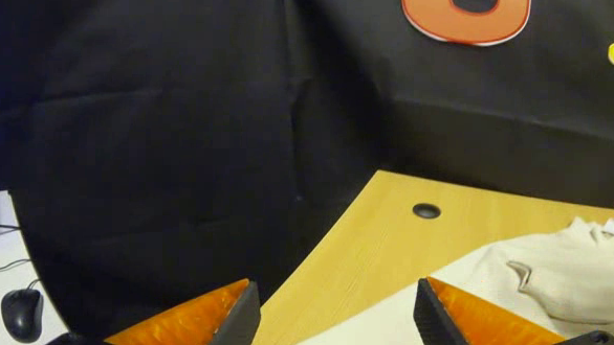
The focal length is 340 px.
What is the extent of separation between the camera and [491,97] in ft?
1.888

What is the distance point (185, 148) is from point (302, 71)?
33.1 cm

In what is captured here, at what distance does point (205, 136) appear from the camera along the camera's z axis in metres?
0.699

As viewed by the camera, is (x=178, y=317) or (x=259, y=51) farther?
(x=259, y=51)

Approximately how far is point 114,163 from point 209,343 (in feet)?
2.091

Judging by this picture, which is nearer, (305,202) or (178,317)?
(178,317)

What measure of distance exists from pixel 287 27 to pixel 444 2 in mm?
357

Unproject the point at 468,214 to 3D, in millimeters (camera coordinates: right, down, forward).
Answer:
(295, 94, 562)

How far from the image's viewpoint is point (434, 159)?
69.3 centimetres

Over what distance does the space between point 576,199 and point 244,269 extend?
0.856 meters

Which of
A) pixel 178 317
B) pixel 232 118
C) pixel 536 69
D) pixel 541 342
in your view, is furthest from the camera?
pixel 232 118

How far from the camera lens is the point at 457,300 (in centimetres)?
11.8

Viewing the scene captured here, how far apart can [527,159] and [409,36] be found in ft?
1.262

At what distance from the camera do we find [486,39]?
0.539m

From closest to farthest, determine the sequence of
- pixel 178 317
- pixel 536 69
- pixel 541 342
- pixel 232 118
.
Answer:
pixel 541 342 < pixel 178 317 < pixel 536 69 < pixel 232 118

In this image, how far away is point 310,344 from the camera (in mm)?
305

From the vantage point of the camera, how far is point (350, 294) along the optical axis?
15.42 inches

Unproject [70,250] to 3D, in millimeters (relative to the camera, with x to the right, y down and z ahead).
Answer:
(-563, 220, 630)

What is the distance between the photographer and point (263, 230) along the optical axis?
2.899 ft

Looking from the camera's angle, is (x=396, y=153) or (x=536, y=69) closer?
(x=536, y=69)

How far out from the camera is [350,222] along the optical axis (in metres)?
0.554

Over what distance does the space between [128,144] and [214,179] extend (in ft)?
0.718

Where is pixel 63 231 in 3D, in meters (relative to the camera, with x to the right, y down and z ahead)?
(-0.560, 0.165, 0.608)
